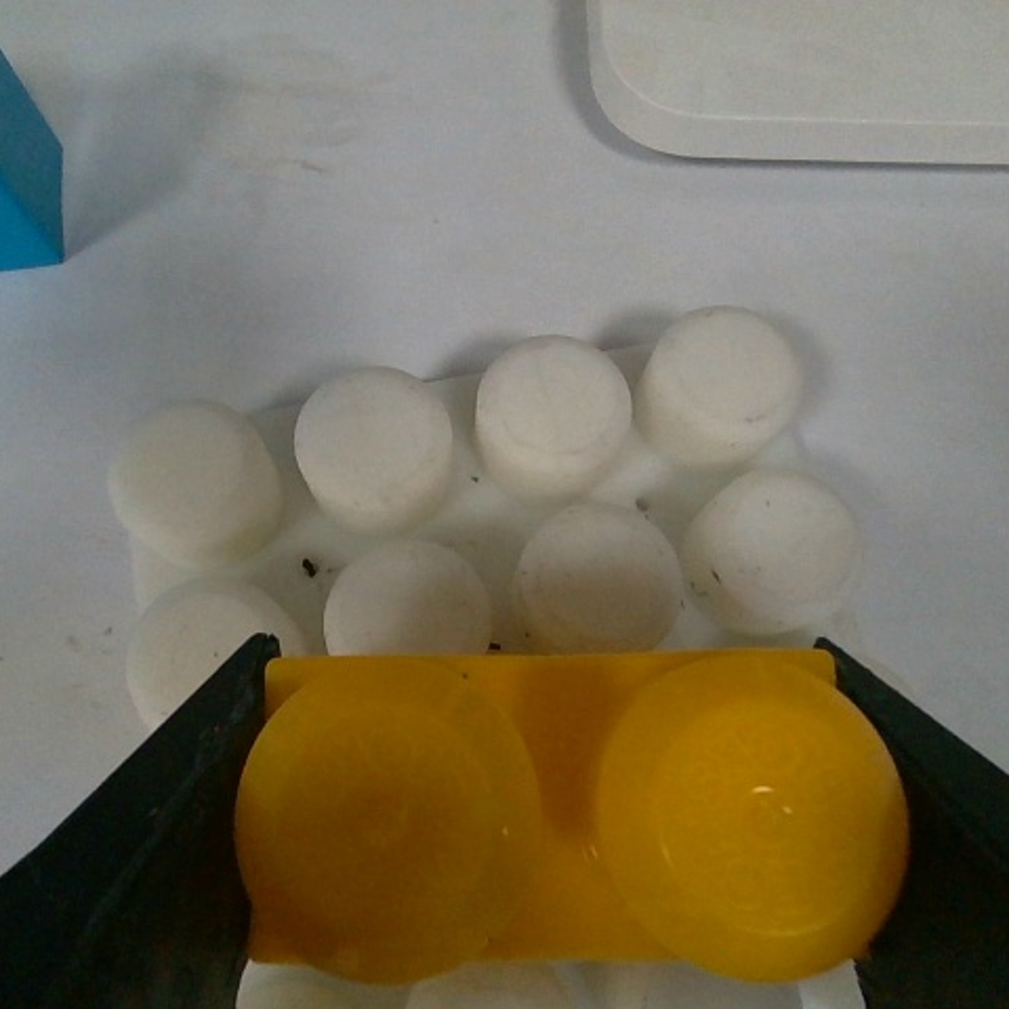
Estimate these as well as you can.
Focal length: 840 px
The yellow block measures 29 millimeters across.
Measured end to end, the yellow block is approximately 57 millimeters.
